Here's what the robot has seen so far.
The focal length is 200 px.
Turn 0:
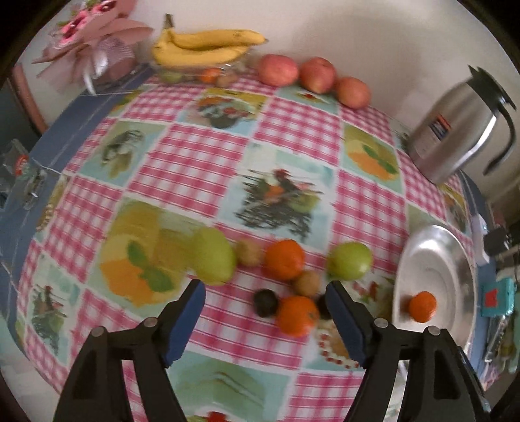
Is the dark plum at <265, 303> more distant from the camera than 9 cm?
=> yes
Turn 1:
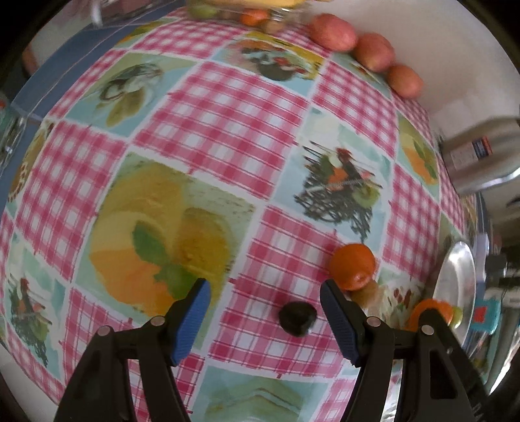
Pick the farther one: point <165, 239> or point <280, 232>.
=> point <280, 232>
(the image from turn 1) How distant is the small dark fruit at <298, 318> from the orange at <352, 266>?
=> 5.3 cm
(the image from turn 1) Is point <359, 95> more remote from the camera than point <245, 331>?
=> yes
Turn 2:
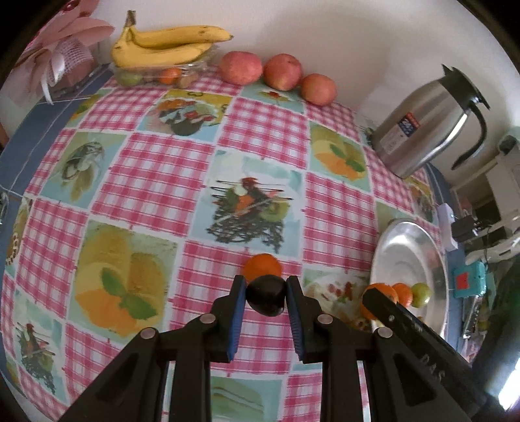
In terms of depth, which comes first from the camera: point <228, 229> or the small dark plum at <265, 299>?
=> the small dark plum at <265, 299>
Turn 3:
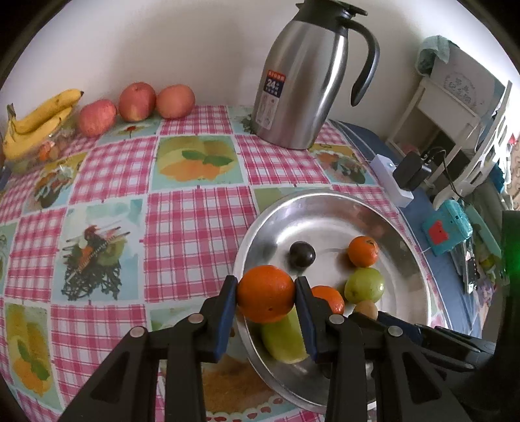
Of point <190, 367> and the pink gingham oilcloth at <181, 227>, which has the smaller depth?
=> point <190, 367>
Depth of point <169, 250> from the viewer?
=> 17.4 cm
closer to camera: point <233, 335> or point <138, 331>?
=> point <138, 331>
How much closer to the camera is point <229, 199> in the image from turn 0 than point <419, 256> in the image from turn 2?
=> 6.1 cm
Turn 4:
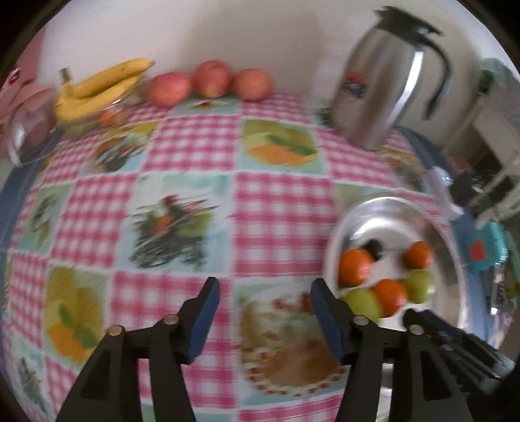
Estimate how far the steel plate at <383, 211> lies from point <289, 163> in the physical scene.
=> 13.5 cm
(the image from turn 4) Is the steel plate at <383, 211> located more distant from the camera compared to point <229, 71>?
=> no
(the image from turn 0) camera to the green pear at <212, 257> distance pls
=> 15.4 cm
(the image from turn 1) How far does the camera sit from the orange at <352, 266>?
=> 12.9 cm
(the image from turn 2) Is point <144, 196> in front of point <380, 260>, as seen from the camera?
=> yes
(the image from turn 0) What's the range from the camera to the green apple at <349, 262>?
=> 17.0 cm
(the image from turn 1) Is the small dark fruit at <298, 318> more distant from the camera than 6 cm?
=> yes
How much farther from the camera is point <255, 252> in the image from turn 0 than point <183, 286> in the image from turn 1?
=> 5.0 cm
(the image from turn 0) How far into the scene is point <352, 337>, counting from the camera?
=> 7.3 cm
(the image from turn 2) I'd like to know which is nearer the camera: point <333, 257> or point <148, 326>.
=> point <148, 326>
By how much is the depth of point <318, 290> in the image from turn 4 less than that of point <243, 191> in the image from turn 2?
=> 11.7 cm
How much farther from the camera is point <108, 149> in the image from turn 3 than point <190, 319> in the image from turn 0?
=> 13.8 cm
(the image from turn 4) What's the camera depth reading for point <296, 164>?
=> 24.7 cm
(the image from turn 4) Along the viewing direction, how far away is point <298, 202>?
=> 22.1 cm
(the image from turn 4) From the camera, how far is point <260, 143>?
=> 25.5 cm
